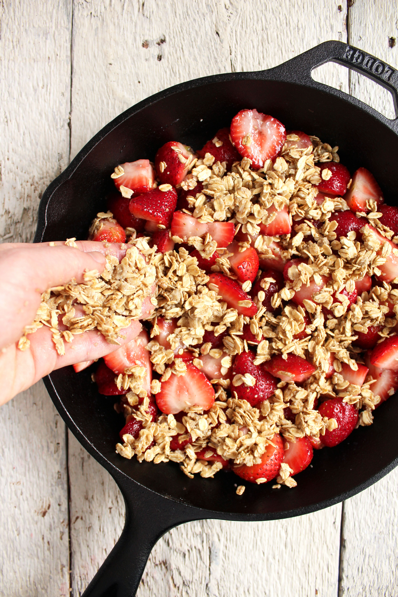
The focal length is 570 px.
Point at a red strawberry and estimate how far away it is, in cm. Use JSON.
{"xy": [132, 358], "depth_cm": 42.1}
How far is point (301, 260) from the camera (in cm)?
43.8
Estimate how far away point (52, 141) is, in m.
0.476
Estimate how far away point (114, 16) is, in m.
0.480
